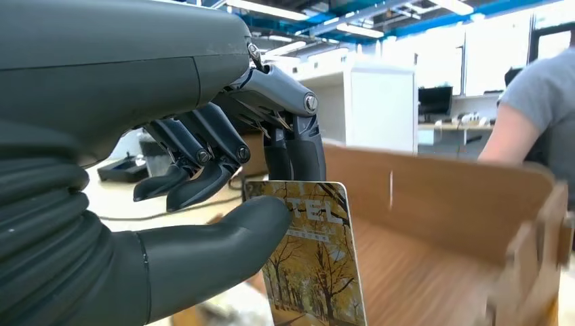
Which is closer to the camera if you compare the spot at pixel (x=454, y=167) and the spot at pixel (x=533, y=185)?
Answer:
the spot at pixel (x=533, y=185)
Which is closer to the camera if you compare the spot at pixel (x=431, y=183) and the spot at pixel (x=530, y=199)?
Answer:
the spot at pixel (x=530, y=199)
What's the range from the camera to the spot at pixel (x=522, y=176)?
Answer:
15.3 centimeters
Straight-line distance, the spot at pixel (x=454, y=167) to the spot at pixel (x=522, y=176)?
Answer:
3.4 centimeters
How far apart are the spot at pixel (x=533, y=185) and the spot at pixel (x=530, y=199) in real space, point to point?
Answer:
0.8 centimeters
